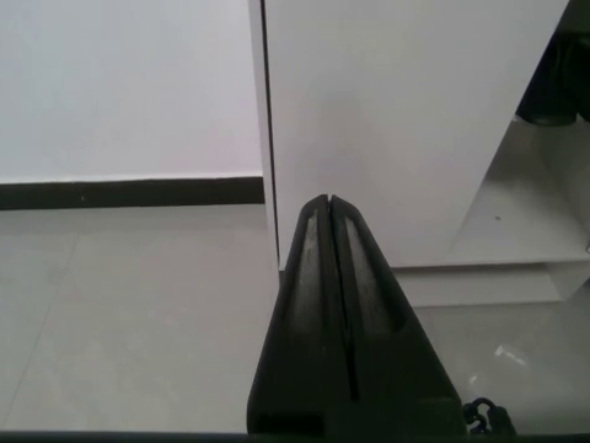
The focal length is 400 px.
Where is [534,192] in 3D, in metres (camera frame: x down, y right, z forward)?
(-0.041, 0.337, 0.560)

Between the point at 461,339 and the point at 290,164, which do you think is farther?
the point at 461,339

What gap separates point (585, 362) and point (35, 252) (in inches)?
34.14

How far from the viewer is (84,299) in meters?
0.61

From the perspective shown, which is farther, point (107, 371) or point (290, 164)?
point (107, 371)

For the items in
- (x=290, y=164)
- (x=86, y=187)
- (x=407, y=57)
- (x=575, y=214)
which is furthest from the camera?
(x=86, y=187)

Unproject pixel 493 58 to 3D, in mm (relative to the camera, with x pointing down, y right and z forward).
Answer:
(-125, 152, 305)

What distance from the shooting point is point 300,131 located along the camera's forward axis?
0.35 m

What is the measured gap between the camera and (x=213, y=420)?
50.6 centimetres

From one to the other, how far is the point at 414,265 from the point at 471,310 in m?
0.18

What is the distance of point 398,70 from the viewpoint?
12.20 inches

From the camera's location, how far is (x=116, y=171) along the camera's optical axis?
0.66m

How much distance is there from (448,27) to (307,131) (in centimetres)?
13.1

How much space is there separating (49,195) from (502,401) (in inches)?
30.29

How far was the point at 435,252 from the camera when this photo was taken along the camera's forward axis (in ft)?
1.62

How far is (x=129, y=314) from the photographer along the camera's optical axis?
1.949 feet

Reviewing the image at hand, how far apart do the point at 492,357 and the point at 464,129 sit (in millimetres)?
374

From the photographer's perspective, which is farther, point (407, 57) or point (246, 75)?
point (246, 75)

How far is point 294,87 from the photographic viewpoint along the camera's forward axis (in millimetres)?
316

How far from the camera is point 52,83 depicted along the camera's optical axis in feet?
1.79

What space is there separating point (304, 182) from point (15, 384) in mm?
484

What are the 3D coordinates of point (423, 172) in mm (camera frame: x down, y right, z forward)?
(-48, 125, 391)

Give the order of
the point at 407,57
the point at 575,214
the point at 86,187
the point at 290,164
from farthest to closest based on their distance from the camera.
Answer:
the point at 86,187 > the point at 575,214 > the point at 290,164 > the point at 407,57
